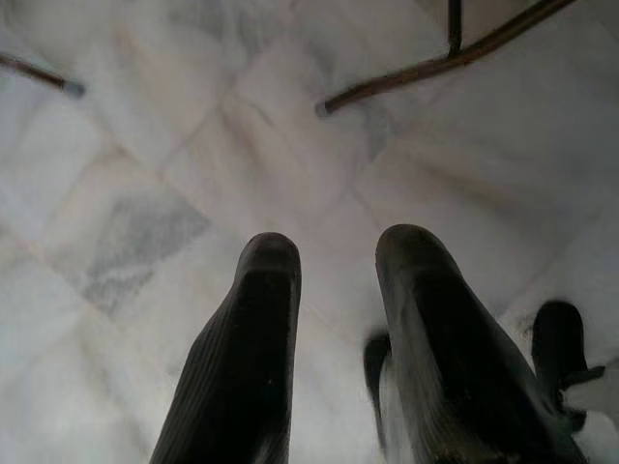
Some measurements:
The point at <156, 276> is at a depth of 68.1 centimetres.
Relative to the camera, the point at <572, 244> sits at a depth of 62.7 centimetres.
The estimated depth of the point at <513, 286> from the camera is 62.7 centimetres.
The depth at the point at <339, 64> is 69.2 centimetres.
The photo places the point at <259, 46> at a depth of 71.1 centimetres.
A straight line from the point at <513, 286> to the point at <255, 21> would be 64.0 centimetres long.
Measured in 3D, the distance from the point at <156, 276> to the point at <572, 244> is 69.0 centimetres.
